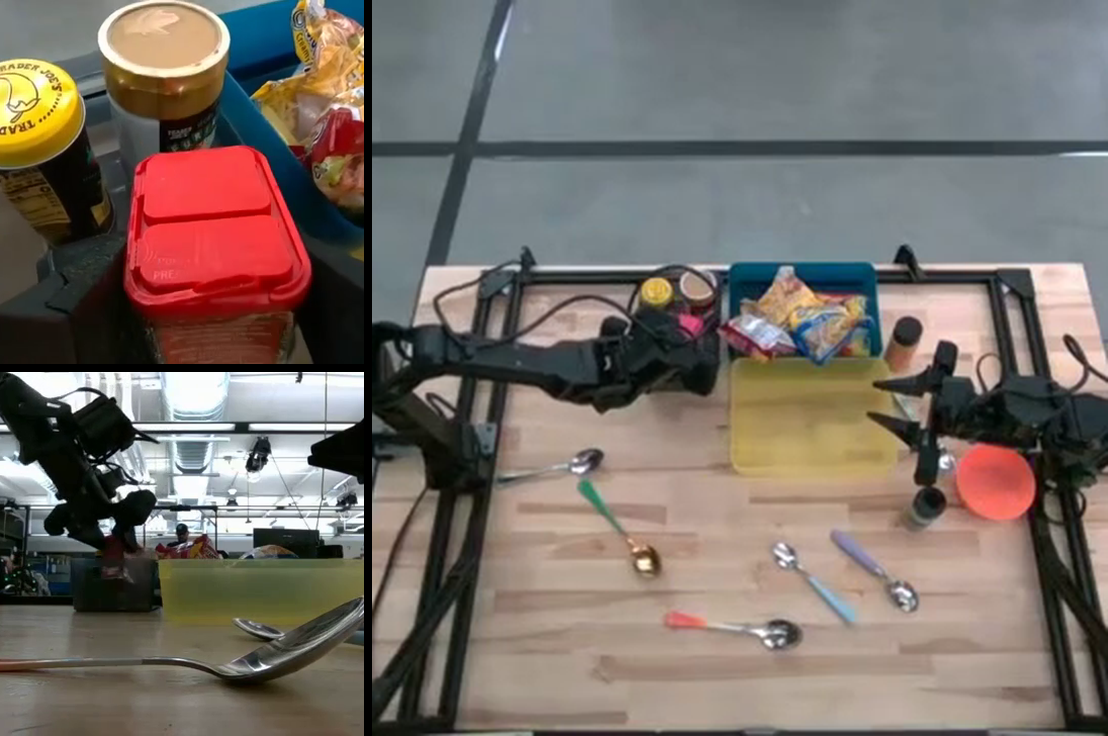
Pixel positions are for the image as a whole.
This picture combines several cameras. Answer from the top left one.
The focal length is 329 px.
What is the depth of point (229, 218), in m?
0.09
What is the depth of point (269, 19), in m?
0.26
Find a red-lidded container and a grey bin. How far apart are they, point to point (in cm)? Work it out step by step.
Red-lidded container: at (214, 227), depth: about 8.6 cm
Grey bin: at (3, 243), depth: about 21.0 cm
Offset across the image: about 12.5 cm
Depth offset = 21.0 - 8.6 = 12.4 cm
Total distance = sqrt(offset across the image^2 + depth offset^2) = sqrt(12.5^2 + 12.4^2) = 17.6 cm
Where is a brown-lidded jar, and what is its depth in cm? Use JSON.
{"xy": [165, 41], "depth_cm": 14.1}
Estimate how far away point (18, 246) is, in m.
0.21
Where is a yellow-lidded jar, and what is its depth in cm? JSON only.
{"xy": [17, 96], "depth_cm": 12.5}
